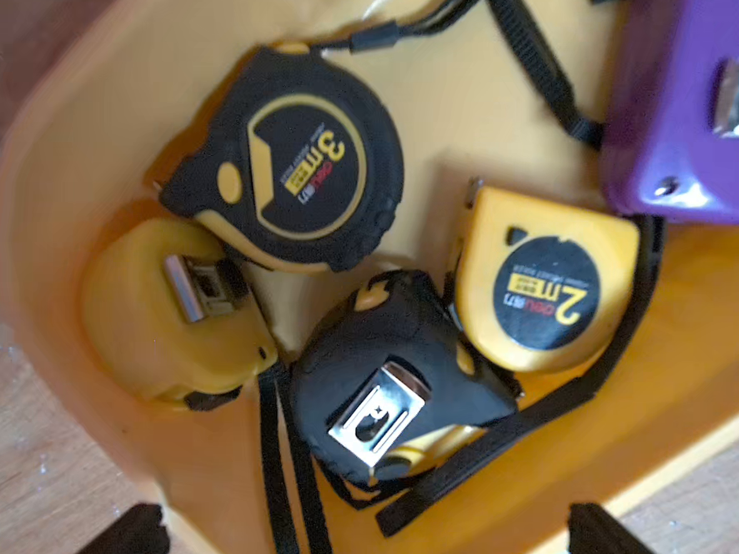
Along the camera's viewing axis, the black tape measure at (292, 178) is 12 cm out.
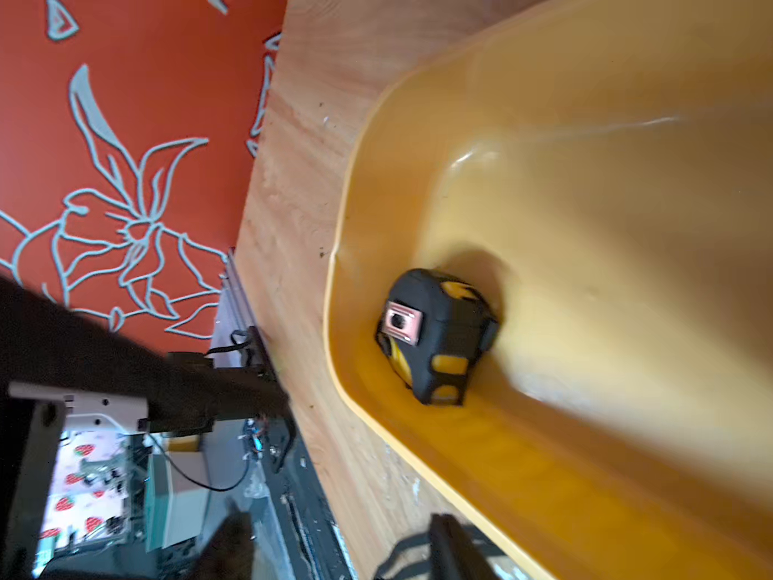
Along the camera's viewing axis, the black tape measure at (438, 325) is 19 cm out.
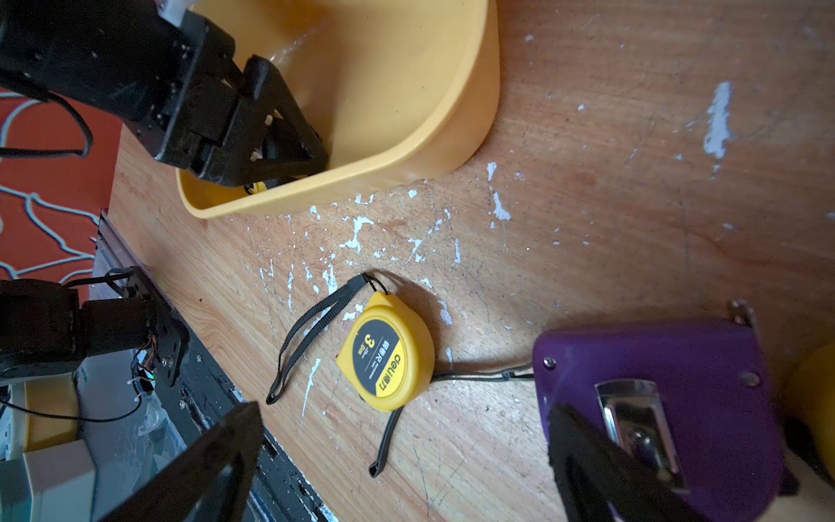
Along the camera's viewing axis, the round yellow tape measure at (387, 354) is 16 cm out.
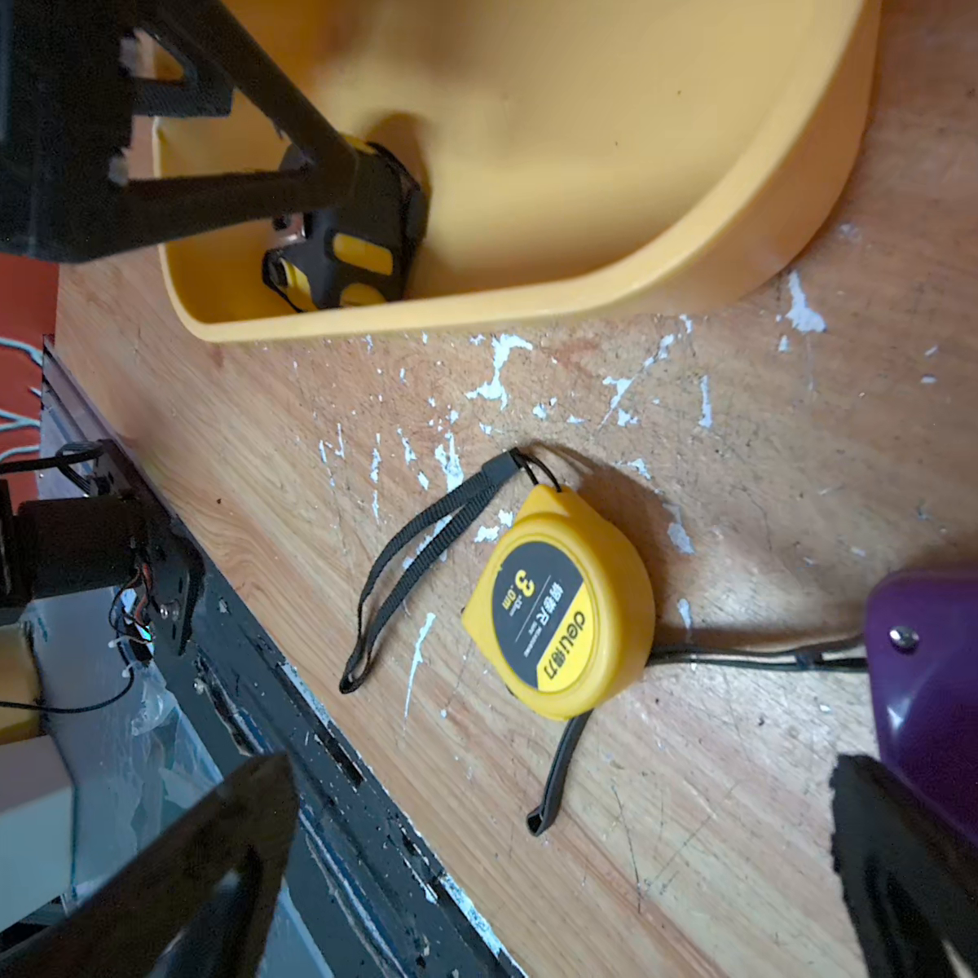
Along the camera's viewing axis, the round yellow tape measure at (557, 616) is 15 cm out.
